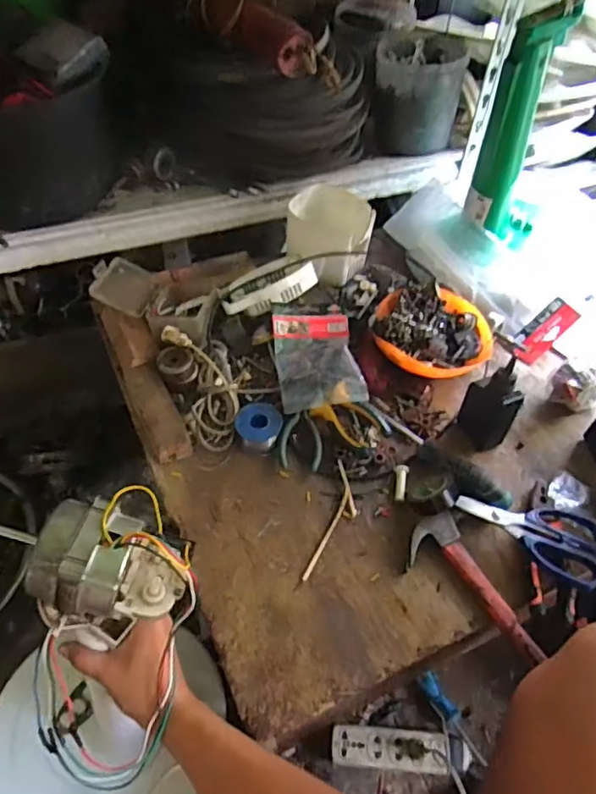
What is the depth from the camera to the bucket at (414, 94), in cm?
91.0
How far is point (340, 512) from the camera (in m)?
0.615
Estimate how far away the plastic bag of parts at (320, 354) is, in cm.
72.1
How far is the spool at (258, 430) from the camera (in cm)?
67.4
